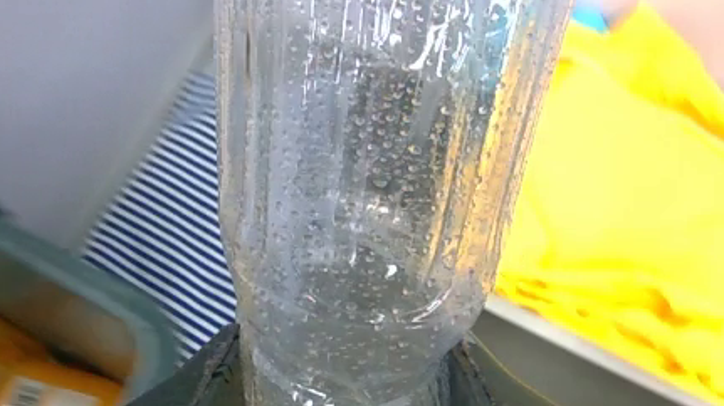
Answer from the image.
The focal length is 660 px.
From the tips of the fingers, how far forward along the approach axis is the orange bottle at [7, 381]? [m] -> 0.124 metres
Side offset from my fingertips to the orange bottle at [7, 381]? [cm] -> left by 21.7 centimetres
